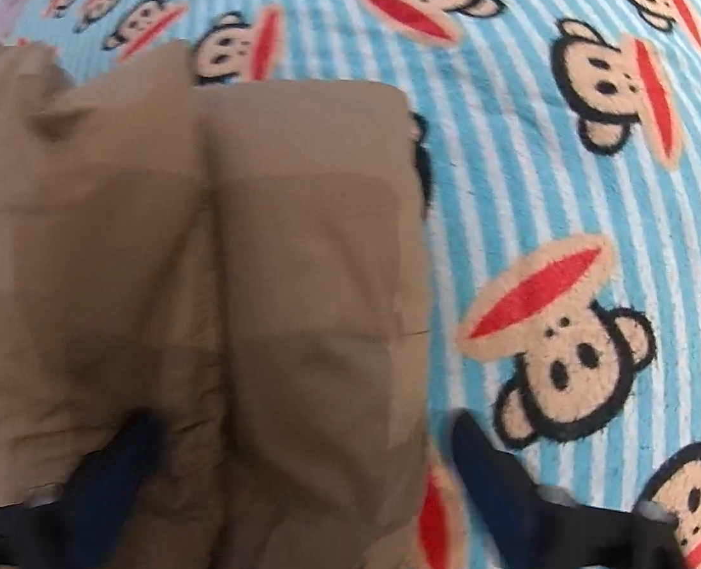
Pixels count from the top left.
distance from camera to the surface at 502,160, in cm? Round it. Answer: About 16 cm.
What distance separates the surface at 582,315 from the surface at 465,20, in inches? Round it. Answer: About 7 in.
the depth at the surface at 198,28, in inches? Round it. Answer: About 9 in.
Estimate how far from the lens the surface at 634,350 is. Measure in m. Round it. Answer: About 0.13 m.
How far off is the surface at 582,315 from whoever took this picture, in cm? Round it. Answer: About 14 cm.
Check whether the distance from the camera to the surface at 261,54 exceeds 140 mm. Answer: Yes.
